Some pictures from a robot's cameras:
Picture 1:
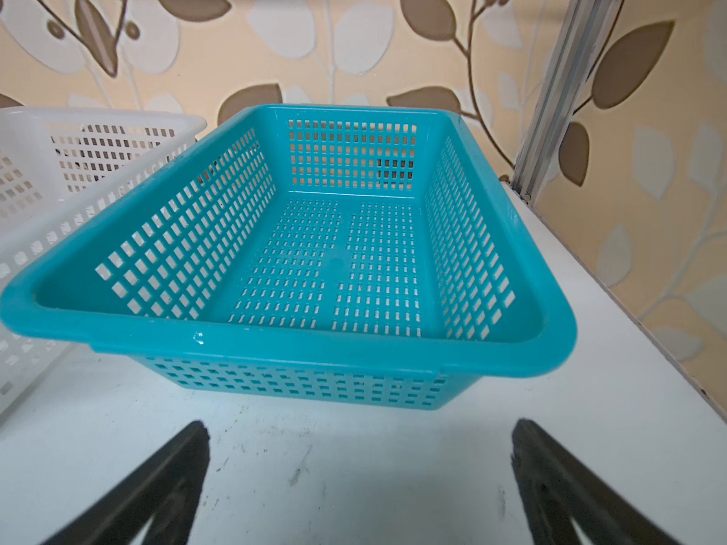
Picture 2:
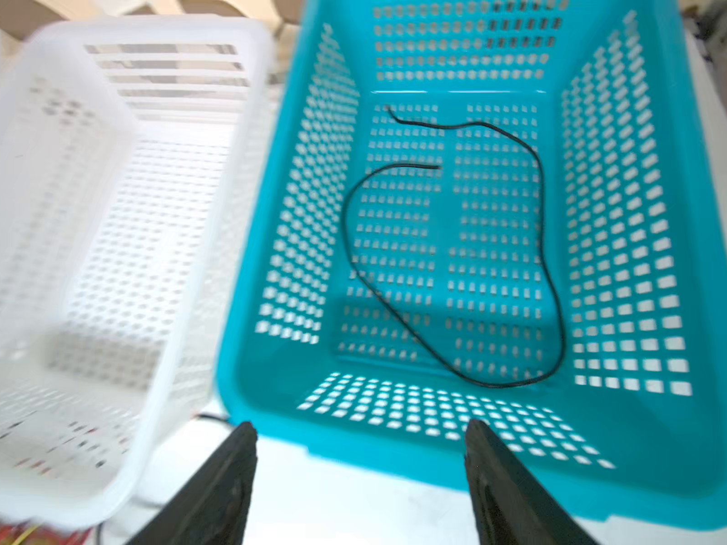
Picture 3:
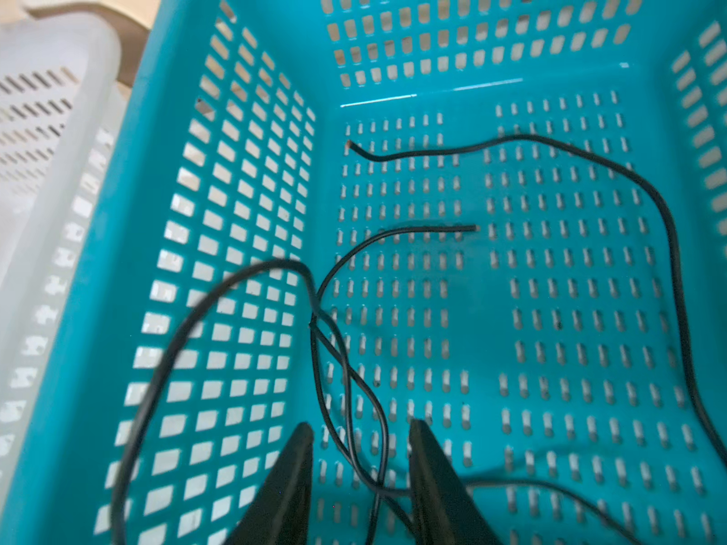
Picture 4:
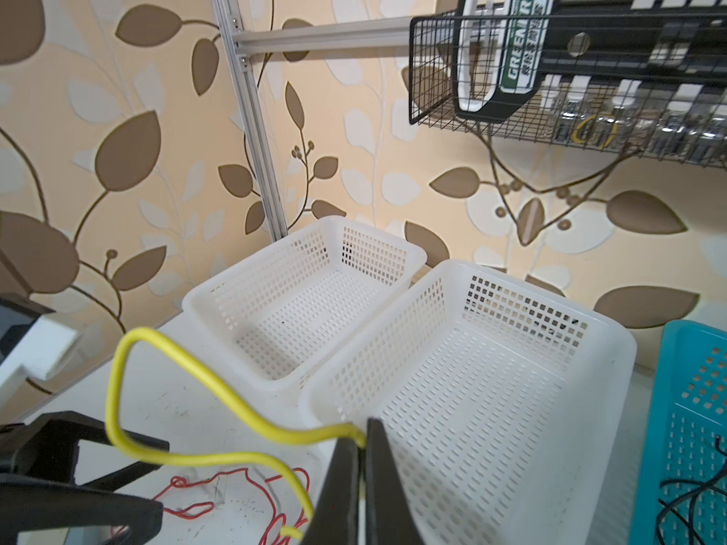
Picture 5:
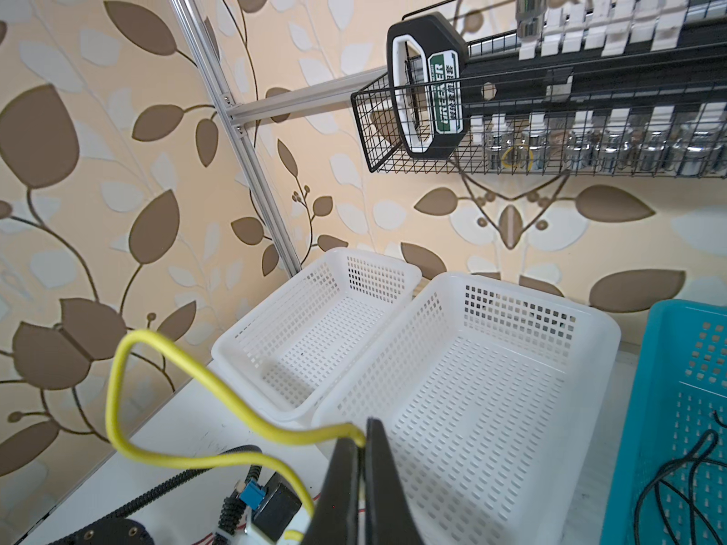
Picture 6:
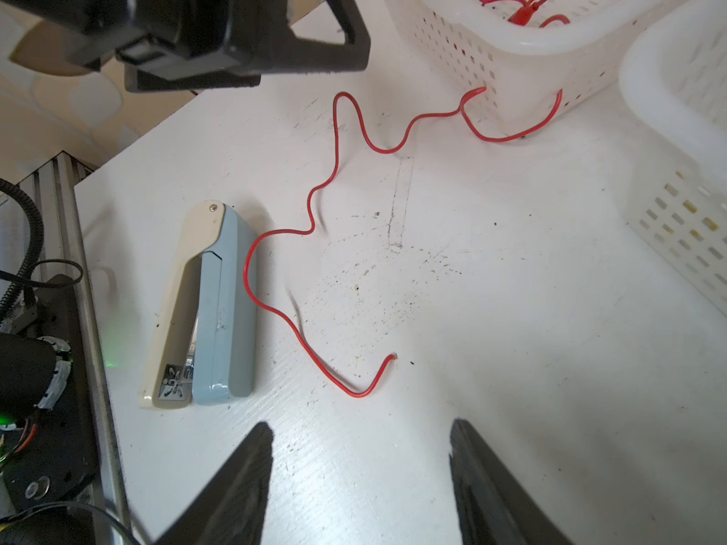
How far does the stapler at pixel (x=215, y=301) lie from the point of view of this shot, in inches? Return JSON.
{"answer_in": 8.8}
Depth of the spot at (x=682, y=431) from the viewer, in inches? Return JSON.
{"answer_in": 6.4}
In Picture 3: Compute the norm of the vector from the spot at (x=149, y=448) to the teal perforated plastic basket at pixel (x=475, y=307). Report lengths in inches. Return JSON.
{"answer_in": 5.9}
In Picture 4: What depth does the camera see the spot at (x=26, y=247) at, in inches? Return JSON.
{"answer_in": 18.0}
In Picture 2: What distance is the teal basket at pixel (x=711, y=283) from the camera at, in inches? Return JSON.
{"answer_in": 6.0}
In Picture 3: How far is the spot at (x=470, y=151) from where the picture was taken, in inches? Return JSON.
{"answer_in": 7.3}
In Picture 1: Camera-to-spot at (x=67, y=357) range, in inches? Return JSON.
{"answer_in": 9.2}
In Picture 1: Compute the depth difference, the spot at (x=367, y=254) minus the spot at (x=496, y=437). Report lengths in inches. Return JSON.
{"answer_in": 5.1}
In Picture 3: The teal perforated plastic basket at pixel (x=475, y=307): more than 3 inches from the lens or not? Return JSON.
{"answer": true}
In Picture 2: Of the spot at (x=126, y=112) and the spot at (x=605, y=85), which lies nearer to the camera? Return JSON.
{"answer": "spot at (x=605, y=85)"}
